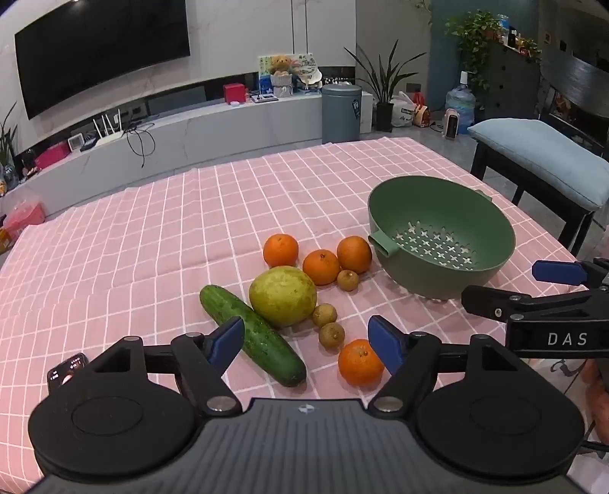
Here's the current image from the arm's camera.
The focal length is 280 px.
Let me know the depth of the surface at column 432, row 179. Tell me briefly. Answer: 37.4 centimeters or so.
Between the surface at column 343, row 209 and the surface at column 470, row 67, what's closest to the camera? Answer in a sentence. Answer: I'd say the surface at column 343, row 209.
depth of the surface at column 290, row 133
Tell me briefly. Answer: Estimated at 173.1 centimeters.
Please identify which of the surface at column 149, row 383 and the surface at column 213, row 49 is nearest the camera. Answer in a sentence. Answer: Pretty sure it's the surface at column 149, row 383.
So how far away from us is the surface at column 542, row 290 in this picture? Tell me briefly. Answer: About 31.4 centimeters.
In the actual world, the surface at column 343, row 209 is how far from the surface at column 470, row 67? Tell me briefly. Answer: Around 255.6 centimeters, point to point.
